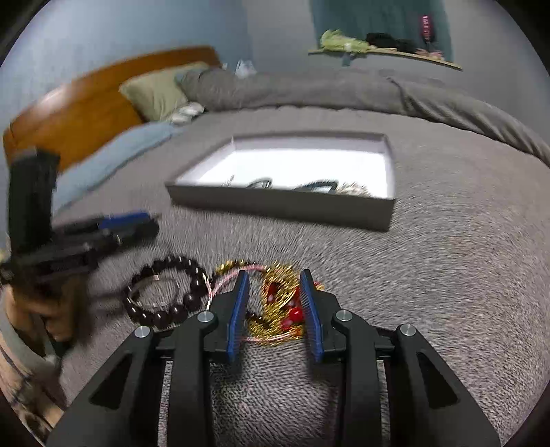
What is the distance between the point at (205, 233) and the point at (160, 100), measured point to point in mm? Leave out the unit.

1097

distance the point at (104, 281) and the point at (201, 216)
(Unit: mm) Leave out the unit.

145

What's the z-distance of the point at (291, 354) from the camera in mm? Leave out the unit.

106

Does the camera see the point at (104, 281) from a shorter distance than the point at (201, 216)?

yes

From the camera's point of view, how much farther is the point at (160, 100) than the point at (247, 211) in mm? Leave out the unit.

652

